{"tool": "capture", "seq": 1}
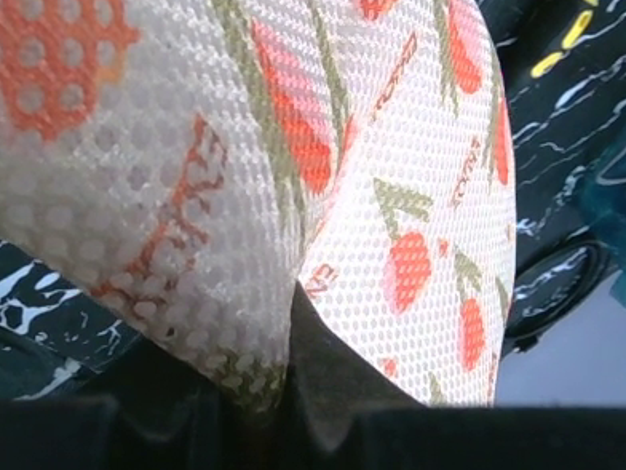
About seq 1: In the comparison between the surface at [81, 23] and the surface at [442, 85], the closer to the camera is the surface at [81, 23].
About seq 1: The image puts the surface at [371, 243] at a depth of 164 millimeters.
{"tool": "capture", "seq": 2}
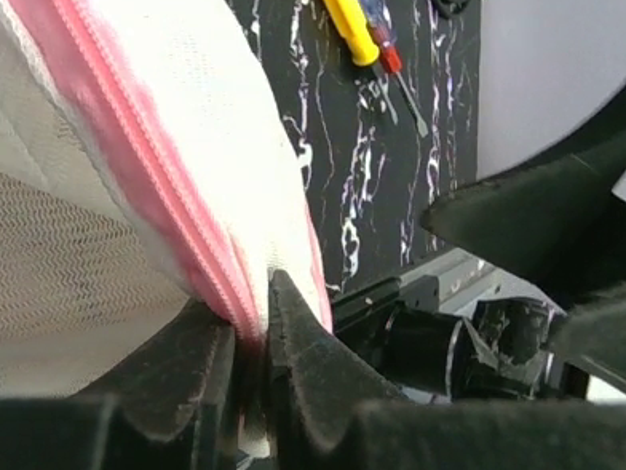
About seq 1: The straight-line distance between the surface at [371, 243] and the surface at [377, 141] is 25 millimeters.
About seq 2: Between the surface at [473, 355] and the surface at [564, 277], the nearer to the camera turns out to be the surface at [564, 277].
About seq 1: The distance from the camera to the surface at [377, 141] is 156 millimeters.
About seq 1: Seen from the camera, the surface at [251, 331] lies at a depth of 92 millimeters.
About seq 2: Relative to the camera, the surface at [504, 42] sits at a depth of 737 millimeters.
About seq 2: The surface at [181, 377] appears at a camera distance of 85 millimeters.
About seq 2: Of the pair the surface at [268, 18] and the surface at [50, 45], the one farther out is the surface at [268, 18].
